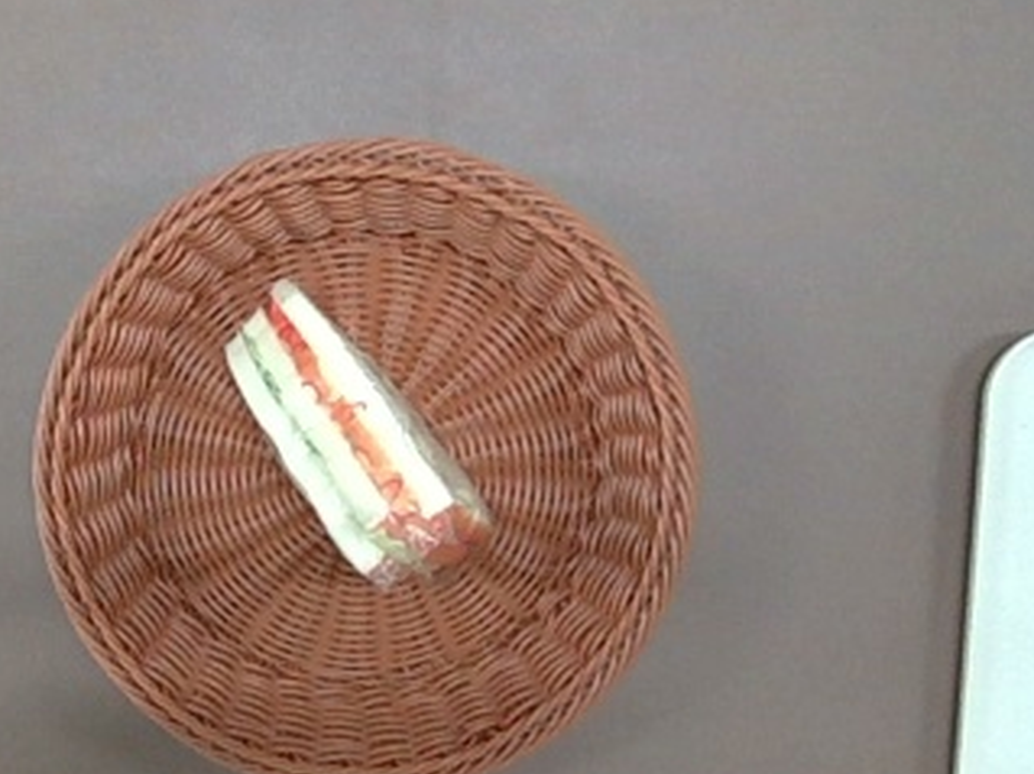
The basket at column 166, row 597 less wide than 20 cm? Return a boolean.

false

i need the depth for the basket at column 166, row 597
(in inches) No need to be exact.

24 in

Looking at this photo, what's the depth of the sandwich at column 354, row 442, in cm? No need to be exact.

50 cm

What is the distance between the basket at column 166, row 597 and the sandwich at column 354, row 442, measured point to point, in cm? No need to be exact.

15 cm

